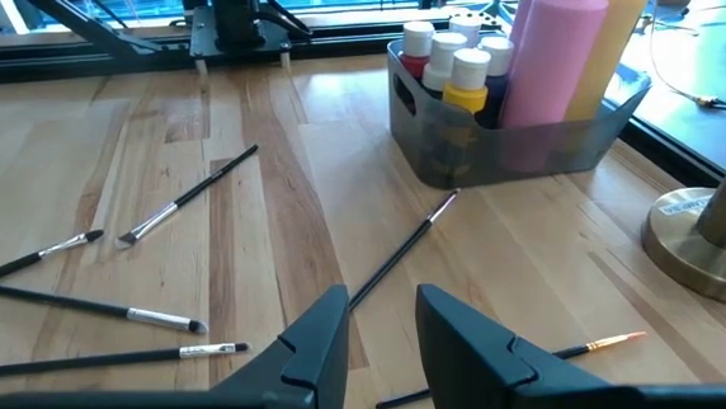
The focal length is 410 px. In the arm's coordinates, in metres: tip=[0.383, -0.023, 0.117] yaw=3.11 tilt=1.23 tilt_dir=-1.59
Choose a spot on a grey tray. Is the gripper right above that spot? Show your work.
Grey tray: at (444, 134)
Where the gripper would land: below the image
Offset right in the image ≈ 0.058 m
Offset up in the image ≈ 0.216 m
Image right, in the arm's axes = (cos(yaw), sin(yaw)) = (cos(3.11), sin(3.11)) = (-1.000, 0.032)
Image up, in the arm's axes = (-sin(yaw), cos(yaw)) = (-0.032, -1.000)
Move = offset right × image right + offset up × image up = 0.058 × (-1.000, 0.032) + 0.216 × (-0.032, -1.000) = (-0.065, -0.214) m
Goal = tip + move = (0.383, -0.023) + (-0.065, -0.214) = (0.318, -0.237) m
Distance to move = √((-0.065)² + (-0.214)²) = 0.224 m
Lined up (within 0.02 m)? 0.224 ≥ 0.02, so no
